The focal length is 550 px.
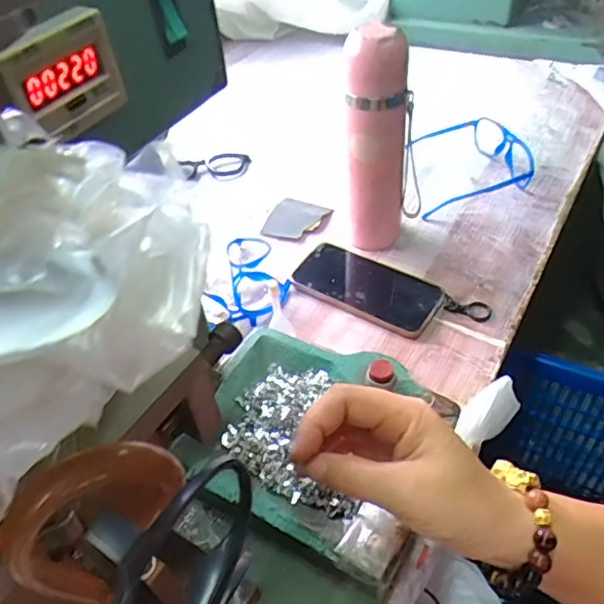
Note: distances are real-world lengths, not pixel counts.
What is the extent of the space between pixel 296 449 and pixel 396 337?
0.275 meters

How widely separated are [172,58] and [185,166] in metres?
0.584

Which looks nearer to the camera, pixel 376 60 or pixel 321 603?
pixel 321 603

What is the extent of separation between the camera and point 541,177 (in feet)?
2.411

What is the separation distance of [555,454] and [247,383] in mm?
888

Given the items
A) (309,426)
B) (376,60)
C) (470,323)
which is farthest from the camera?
(470,323)

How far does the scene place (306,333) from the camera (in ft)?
1.952

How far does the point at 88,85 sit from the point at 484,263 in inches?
20.23

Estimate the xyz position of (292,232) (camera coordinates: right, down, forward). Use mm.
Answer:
(-12, -87, 685)

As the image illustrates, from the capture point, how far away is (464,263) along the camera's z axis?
2.063 feet

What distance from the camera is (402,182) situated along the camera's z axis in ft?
2.020

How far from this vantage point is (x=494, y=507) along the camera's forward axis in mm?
290

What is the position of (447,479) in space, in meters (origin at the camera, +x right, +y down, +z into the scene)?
(0.076, 0.093, 0.287)

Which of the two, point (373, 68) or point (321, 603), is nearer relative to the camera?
point (321, 603)

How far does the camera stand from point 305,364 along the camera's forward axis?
1.519 feet

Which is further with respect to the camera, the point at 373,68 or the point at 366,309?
the point at 366,309

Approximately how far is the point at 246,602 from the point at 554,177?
0.684 meters

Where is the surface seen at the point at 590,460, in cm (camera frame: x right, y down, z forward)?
(56.3, 30.9, 106.6)

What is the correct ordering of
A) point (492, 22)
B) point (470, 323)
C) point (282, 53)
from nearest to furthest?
point (470, 323) < point (492, 22) < point (282, 53)

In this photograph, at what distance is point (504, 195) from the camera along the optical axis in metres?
0.693

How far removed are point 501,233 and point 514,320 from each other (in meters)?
0.143

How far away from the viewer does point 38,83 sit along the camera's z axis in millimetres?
186

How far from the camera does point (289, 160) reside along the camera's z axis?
71.0 cm
